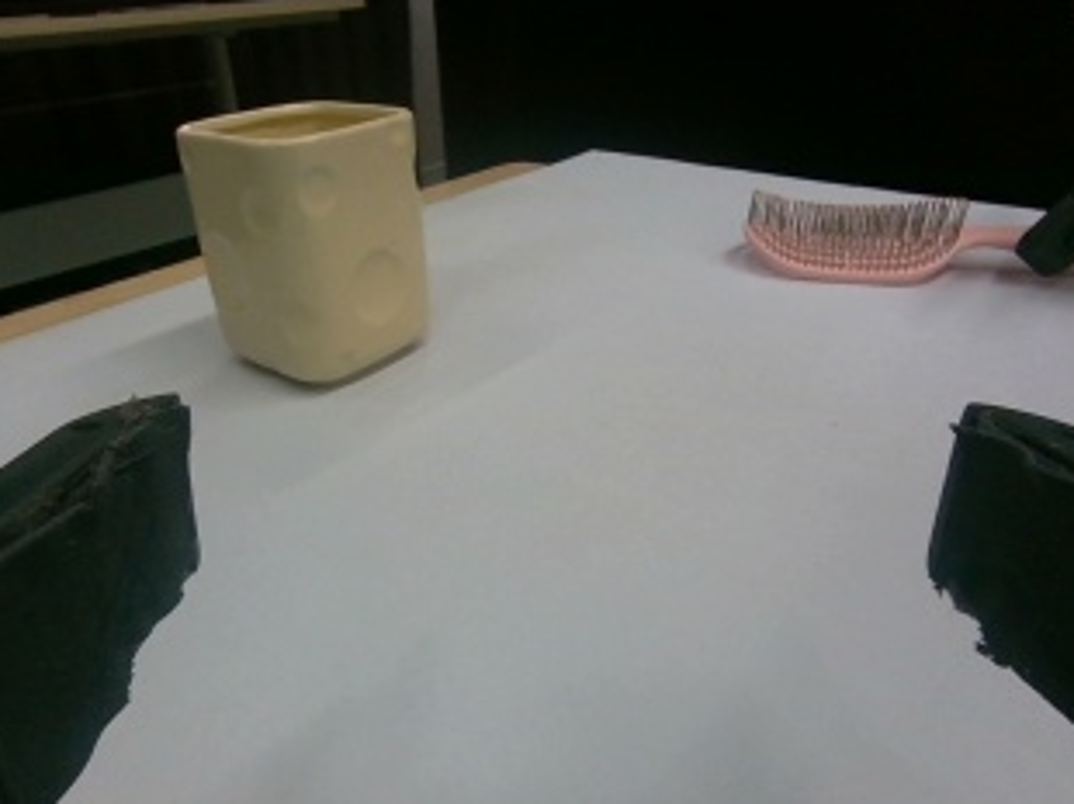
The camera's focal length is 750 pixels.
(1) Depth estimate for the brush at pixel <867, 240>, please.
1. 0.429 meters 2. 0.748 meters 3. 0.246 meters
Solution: 1
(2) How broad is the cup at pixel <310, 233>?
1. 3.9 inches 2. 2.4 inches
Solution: 1
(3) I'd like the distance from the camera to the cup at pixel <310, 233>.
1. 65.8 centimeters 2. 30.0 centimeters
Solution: 2
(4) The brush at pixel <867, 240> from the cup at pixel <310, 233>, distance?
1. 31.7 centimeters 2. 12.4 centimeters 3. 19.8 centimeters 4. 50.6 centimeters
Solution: 1
